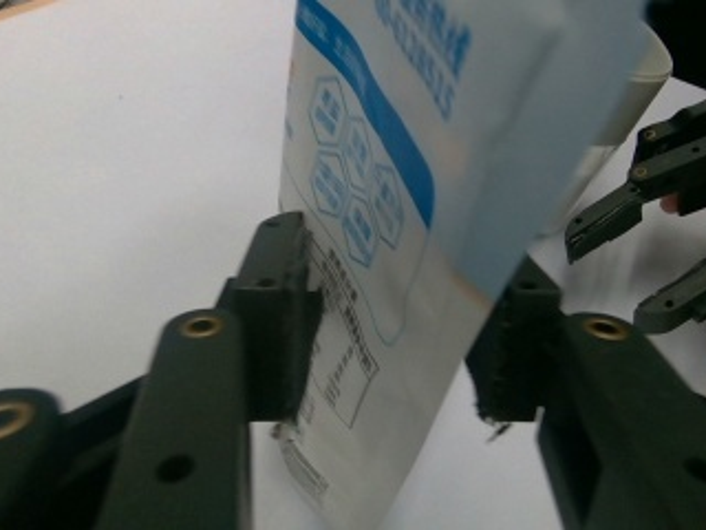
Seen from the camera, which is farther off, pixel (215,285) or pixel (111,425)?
pixel (215,285)

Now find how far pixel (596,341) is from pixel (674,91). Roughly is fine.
47 centimetres

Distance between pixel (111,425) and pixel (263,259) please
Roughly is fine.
4 centimetres

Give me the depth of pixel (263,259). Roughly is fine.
9 centimetres

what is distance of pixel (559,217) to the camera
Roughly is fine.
28 centimetres

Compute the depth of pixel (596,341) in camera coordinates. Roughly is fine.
7 centimetres

